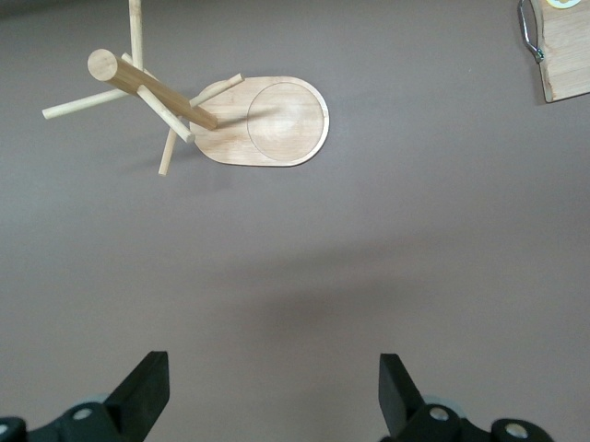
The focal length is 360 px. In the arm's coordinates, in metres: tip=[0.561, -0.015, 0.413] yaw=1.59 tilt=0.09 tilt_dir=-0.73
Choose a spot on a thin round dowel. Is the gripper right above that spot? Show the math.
Thin round dowel: at (144, 92)
Spot straight below the gripper: (307, 224)
Offset right in the image ≈ -0.134 m
Offset up in the image ≈ 0.157 m
Image right, in the arm's axes = (cos(yaw), sin(yaw)) = (cos(1.59), sin(1.59)) = (-0.019, 1.000)
Image up, in the arm's axes = (-sin(yaw), cos(yaw)) = (-1.000, -0.019)
Move = offset right * image right + offset up * image up = -0.134 * (-0.019, 1.000) + 0.157 * (-1.000, -0.019) = (-0.154, -0.137) m
Goal = tip + move = (0.561, -0.015) + (-0.154, -0.137) = (0.407, -0.152) m
Distance to move = sqrt((-0.154)^2 + (-0.137)^2) = 0.206 m
Lined up (within 0.02 m)? 0.206 >= 0.02, so no
